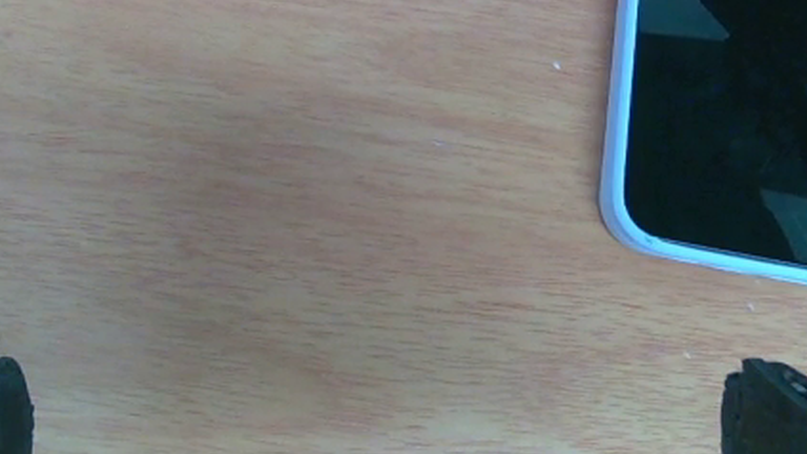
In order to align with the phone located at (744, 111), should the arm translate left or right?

Right.

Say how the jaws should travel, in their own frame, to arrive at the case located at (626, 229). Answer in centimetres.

Right: 6 centimeters, then down: 4 centimeters, then forward: 10 centimeters.

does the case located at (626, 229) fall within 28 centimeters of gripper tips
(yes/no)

Yes.

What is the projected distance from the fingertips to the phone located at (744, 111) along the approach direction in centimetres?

12 centimeters.

